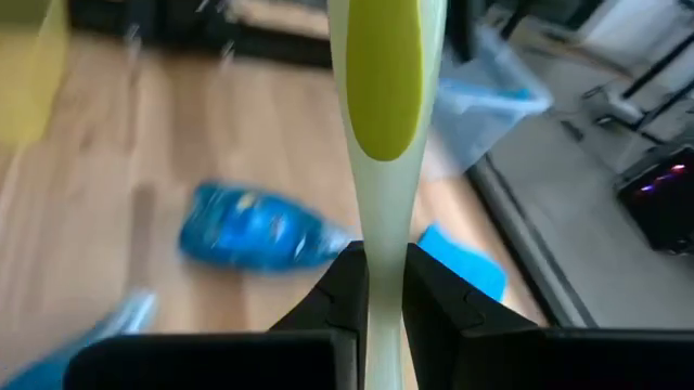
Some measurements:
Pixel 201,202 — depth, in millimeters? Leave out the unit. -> 287
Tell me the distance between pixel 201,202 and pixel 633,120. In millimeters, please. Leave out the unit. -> 3933
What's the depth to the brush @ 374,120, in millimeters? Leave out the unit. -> 76
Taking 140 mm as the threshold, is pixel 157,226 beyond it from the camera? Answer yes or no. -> yes
